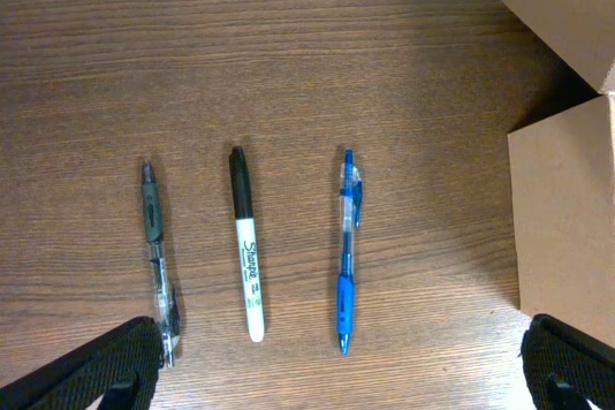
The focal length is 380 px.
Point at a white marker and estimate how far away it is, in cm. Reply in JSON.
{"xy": [238, 168], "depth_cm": 26.0}
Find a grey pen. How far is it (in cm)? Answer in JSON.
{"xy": [169, 323], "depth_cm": 25.9}
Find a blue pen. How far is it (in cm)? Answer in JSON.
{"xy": [351, 184], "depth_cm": 26.5}
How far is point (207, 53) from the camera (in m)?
0.270
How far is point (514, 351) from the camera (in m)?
0.275
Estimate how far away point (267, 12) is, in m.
0.272
